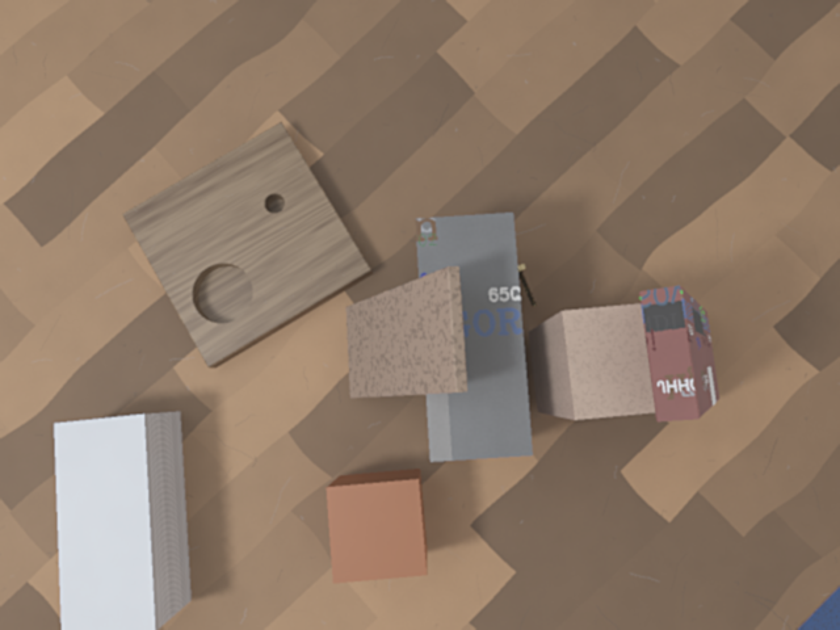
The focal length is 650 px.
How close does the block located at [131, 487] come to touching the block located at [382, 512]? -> 77 millimeters.
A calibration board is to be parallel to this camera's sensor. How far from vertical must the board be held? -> 83°.
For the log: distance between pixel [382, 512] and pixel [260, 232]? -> 149 millimeters.
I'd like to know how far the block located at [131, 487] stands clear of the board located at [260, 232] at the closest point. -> 28 millimeters.
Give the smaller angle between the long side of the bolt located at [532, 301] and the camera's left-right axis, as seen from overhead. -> 68°.
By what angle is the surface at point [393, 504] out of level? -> 0°.
